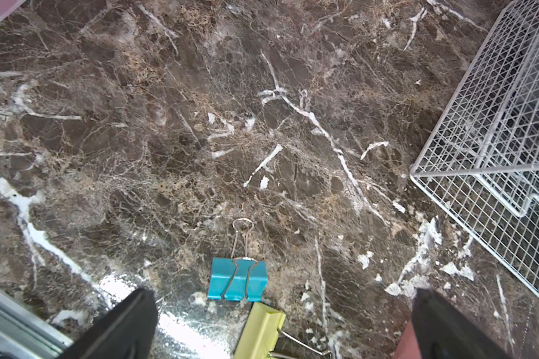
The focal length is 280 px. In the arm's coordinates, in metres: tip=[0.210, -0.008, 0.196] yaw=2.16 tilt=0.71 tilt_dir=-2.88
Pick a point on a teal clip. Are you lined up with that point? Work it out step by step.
Teal clip: pixel (238, 279)
Spot straight below the gripper: (234, 239)
Offset right in the image ~ 0.002 m
Offset up in the image ~ -0.029 m
Image right, in the arm's axes = (cos(yaw), sin(yaw)) = (cos(2.16), sin(2.16)) = (-0.556, 0.831)
Image up, in the arm's axes = (-sin(yaw), cos(yaw)) = (-0.831, -0.556)
Move = offset right * image right + offset up * image up = 0.002 * (-0.556, 0.831) + (-0.029) * (-0.831, -0.556) = (0.023, 0.018) m
Goal = tip + move = (0.210, -0.008) + (0.023, 0.018) = (0.233, 0.010) m
Length of the move = sqrt(0.023**2 + 0.018**2) = 0.029 m
Lined up (within 0.02 m)? 0.029 >= 0.02, so no
